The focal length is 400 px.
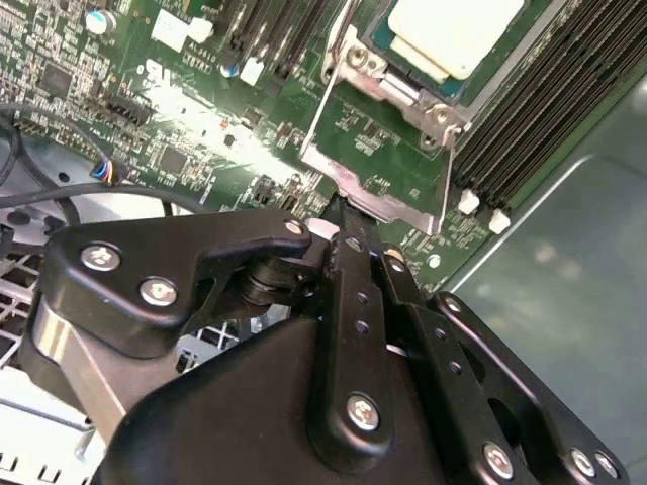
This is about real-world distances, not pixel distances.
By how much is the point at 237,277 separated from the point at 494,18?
0.471 feet

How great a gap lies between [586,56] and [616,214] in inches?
2.77

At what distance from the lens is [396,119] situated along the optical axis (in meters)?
0.187

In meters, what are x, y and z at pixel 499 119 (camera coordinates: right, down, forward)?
(0.082, -0.056, 0.183)

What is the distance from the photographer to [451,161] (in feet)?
0.638

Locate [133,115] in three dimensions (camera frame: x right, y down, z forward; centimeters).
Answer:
(-8.5, -5.6, 18.0)

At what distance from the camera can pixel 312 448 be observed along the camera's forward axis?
0.197ft

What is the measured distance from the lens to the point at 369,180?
0.202 m

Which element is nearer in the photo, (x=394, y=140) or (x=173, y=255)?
(x=173, y=255)

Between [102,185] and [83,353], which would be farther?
[102,185]

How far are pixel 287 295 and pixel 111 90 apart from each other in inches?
5.30

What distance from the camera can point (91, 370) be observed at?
2.49 inches

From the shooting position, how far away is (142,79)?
0.177 m

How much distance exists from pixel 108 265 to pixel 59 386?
2.7 cm

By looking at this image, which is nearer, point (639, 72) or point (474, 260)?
point (639, 72)

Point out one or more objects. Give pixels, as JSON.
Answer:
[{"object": "cpu cover", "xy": [389, 202]}]

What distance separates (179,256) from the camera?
79mm

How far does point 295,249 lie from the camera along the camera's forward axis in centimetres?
11.3
